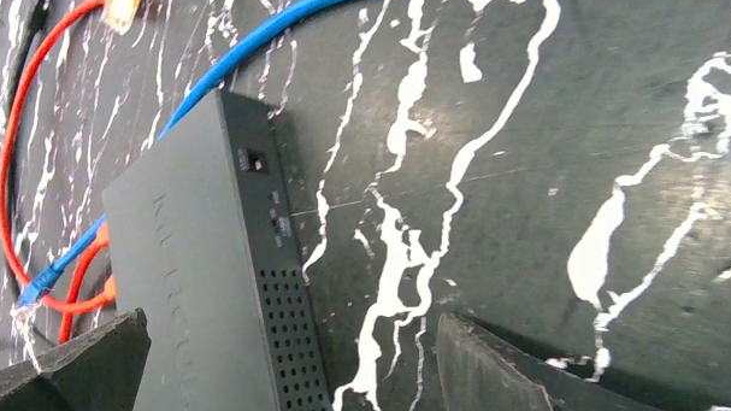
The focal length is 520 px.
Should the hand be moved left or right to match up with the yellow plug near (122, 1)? Left!
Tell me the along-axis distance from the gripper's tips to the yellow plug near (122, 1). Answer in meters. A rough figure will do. 0.16 m along the approach axis.
